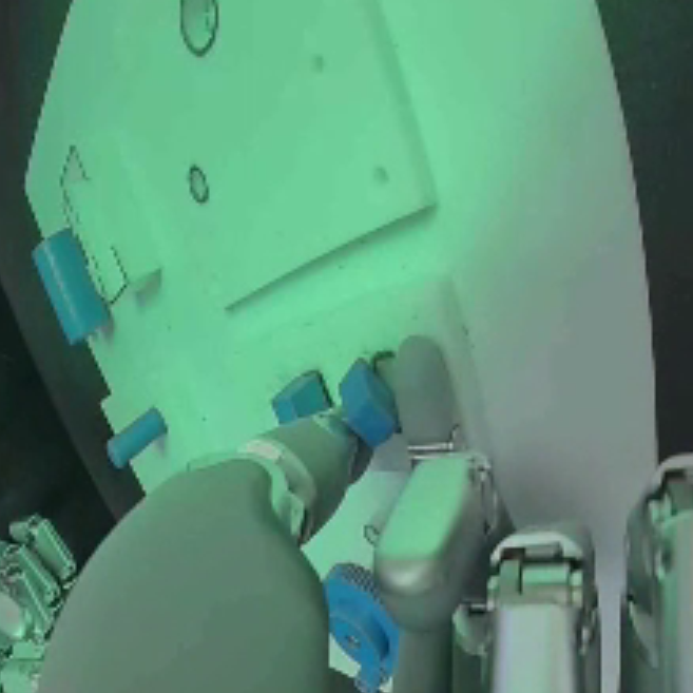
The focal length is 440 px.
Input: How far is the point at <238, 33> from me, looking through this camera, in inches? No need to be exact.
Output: 5
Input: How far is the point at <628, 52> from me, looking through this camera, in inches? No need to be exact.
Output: 3
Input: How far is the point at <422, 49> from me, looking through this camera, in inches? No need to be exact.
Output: 4
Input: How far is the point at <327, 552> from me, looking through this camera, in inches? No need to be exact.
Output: 9
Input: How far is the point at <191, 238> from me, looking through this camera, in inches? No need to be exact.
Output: 7
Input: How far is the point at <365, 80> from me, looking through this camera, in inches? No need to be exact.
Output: 4
